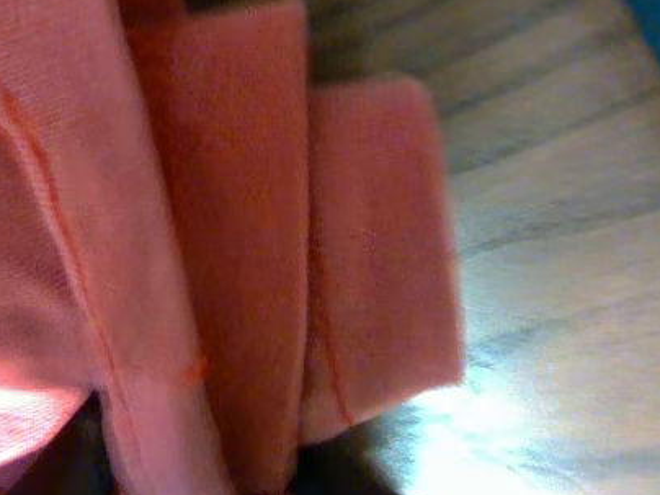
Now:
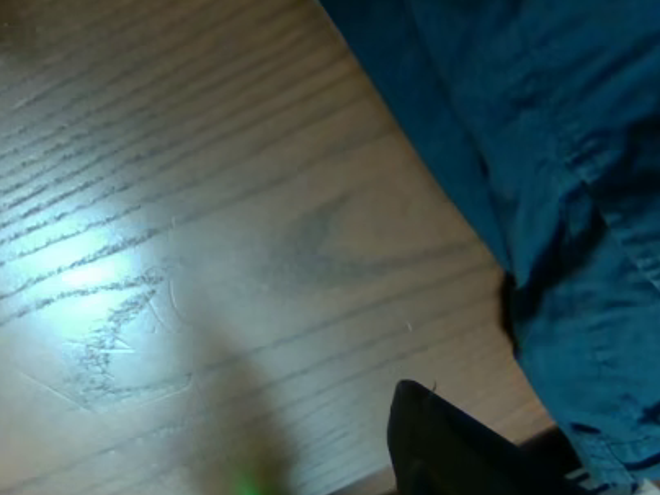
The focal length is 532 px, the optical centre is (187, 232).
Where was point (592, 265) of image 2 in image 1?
out of view
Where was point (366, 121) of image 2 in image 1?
[627, 170]
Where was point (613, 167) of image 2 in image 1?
out of view
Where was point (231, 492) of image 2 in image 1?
out of view
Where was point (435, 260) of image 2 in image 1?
out of view
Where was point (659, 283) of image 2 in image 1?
out of view
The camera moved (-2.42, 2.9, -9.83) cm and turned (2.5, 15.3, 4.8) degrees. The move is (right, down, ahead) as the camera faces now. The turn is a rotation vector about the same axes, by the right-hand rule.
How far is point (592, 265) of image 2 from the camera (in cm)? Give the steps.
Same point in image 1: out of view, so can't triangulate
Estimated depth ≈ 19.0 cm
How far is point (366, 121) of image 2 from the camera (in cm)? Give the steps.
Same point in image 1: (627, 170)
Lens distortion: small
With the camera's turn undone = (627, 170) rotated by (-2.5, -15.3, -4.8) degrees = (421, 176)
Shift in x = 421 - 366 = 55 px
Pixels from centre = 421 - 187 = 234 px
Depth = (focal length · move right - pixels from centre · move ahead) / shift = (532 · (-2.42) - 234 · (-9.83)) / 55 = (-1287.44 - (-2300.22)) / 55 = 1012.78 / 55 = 18.4 cm
